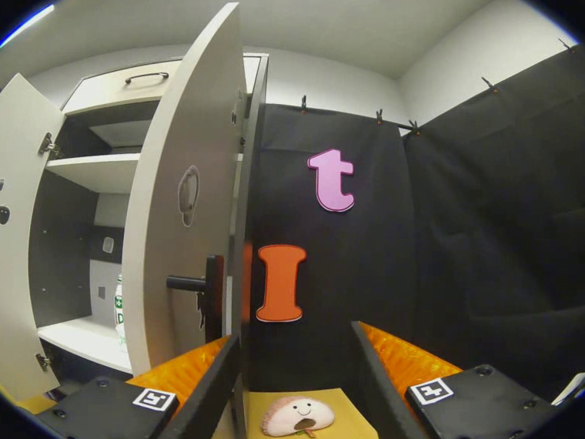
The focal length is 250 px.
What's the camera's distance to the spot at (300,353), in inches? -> approx. 31.6 inches
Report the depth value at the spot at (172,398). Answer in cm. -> approx. 6.0 centimetres
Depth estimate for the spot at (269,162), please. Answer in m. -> approx. 0.916 metres
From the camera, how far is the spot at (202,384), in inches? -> approx. 3.1 inches
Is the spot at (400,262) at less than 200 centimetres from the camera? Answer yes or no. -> yes
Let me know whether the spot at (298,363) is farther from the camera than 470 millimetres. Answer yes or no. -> yes
